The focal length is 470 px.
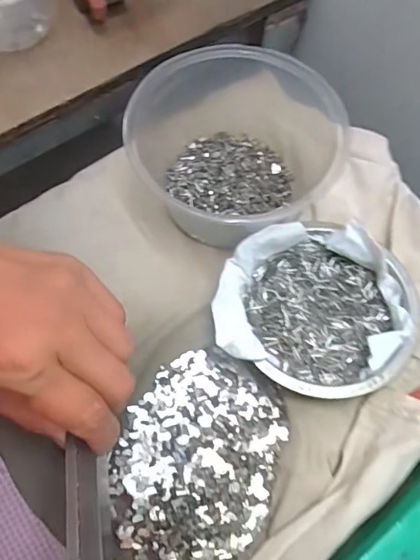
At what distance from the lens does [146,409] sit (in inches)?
11.78

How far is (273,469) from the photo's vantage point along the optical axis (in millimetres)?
287

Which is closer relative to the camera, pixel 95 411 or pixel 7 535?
pixel 95 411

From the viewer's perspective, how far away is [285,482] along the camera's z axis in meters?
0.282

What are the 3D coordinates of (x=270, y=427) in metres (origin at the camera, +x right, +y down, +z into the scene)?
(0.038, 0.093, 0.296)

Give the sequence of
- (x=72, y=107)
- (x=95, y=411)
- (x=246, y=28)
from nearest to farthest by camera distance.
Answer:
(x=95, y=411), (x=72, y=107), (x=246, y=28)

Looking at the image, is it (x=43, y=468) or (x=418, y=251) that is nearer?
(x=43, y=468)

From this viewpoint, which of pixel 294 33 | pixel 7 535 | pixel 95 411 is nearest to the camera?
pixel 95 411

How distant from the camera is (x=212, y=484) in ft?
0.905

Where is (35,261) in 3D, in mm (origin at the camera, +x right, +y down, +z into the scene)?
(-82, -8, 219)

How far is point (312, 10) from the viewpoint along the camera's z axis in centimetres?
45.4

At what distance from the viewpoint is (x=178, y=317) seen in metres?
0.327

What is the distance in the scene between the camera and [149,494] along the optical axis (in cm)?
27.9

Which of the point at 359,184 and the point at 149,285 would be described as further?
the point at 359,184

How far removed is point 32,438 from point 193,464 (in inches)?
4.00

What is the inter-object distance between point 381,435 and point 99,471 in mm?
171

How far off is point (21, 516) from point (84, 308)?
0.154 meters

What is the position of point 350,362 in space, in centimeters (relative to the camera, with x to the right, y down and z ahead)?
(9.3, 5.4, 31.3)

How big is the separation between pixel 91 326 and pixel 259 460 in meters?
0.142

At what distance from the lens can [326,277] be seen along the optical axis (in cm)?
34.1

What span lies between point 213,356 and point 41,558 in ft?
0.505

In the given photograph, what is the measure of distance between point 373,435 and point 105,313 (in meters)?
0.180

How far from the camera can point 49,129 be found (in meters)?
0.392
